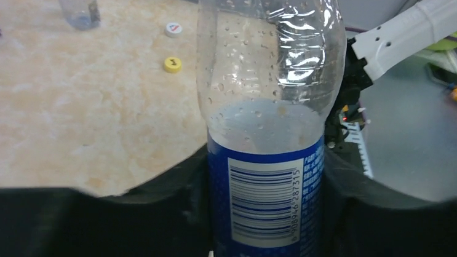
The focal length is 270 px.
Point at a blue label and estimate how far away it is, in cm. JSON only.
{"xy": [265, 185], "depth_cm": 8.3}
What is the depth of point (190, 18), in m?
0.576
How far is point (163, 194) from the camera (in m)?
0.069
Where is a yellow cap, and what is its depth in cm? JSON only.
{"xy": [173, 61], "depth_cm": 48.3}
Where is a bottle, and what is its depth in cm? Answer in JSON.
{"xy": [272, 35], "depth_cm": 7.9}
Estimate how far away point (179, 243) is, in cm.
6.8
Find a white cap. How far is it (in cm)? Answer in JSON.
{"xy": [173, 29], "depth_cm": 52.6}
